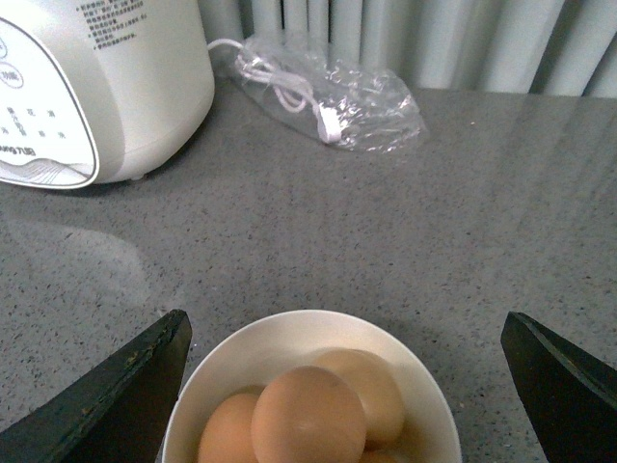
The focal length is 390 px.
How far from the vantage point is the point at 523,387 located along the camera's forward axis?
0.09 metres

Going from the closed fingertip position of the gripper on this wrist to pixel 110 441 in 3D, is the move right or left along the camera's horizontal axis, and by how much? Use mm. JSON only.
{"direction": "left", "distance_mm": 44}

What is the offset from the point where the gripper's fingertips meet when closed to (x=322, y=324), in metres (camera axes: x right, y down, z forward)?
(-0.001, 0.023, 0.096)

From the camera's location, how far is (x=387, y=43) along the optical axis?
47.2 centimetres

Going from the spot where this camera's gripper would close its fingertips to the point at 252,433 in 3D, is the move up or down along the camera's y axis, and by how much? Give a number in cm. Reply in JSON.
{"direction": "down", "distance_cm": 5.0}

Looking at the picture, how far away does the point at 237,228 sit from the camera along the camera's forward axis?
12.32 inches

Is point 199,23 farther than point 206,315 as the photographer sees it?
Yes

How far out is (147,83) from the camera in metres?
0.29

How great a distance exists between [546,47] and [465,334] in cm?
42.3

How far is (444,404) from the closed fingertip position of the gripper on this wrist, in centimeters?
9.2

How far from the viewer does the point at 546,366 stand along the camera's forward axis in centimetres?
8.4

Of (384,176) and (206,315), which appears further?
(384,176)

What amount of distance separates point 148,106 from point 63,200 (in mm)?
122

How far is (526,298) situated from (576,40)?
37.4cm

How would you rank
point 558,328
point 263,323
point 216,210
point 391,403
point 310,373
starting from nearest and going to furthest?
point 310,373, point 391,403, point 263,323, point 558,328, point 216,210

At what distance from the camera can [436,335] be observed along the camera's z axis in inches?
9.50

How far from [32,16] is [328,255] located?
0.787ft

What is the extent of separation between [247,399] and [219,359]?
0.02 metres

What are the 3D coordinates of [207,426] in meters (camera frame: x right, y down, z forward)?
(-0.045, 0.084, 0.168)

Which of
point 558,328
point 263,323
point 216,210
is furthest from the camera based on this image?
point 216,210

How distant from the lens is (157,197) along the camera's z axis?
34.2 cm

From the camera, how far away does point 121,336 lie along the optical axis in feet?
0.79

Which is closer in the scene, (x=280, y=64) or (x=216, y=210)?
(x=216, y=210)

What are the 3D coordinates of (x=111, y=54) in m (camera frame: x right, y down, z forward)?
(-0.137, -0.126, 0.263)

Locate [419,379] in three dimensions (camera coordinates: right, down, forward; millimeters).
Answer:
(50, 65, 173)

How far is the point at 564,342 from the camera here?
0.279 feet

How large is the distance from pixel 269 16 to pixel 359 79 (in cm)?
16.6
